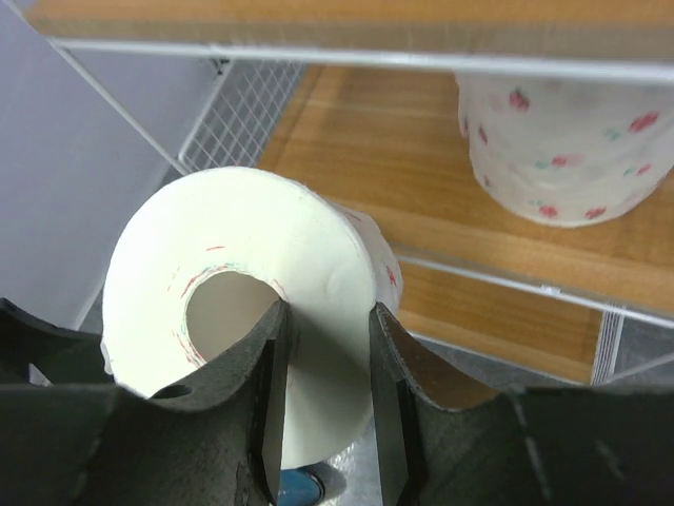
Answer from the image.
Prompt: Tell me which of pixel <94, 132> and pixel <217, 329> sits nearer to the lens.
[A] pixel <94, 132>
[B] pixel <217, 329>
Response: B

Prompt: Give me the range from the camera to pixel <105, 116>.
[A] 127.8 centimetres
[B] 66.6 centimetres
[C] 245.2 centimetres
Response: B

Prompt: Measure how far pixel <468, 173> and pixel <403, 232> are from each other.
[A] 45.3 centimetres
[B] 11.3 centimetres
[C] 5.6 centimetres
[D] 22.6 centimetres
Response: C

